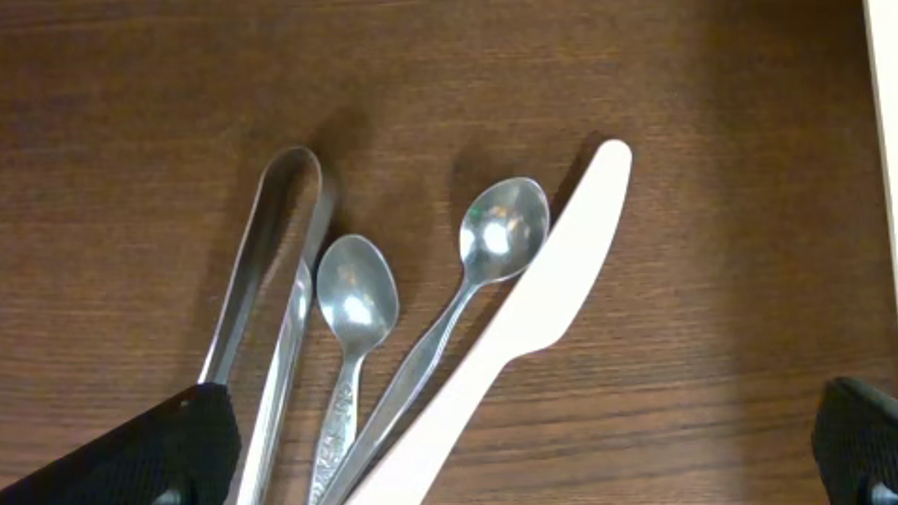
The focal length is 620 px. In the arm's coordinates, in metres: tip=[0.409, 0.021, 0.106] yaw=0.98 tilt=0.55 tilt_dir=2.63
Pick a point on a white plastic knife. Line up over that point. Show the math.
White plastic knife: at (538, 300)
Where the gripper would land: (541, 329)
Gap right in the image: about -0.001 m
Gap up in the image: about 0.009 m
Image right, in the arm's axes = (cos(yaw), sin(yaw)) = (cos(0.98), sin(0.98)) = (0.557, 0.830)
Image up, in the arm's axes = (-sin(yaw), cos(yaw)) = (-0.830, 0.557)
Move = gap right * image right + gap up * image up = -0.001 * (0.557, 0.830) + 0.009 * (-0.830, 0.557) = (-0.008, 0.004) m
Goal = tip + move = (0.409, 0.021) + (-0.008, 0.004) = (0.401, 0.025) m
Length of the move = sqrt((-0.008)^2 + 0.004^2) = 0.009 m
Lined up to begin with (within 0.02 m)? 0.009 < 0.02, so yes
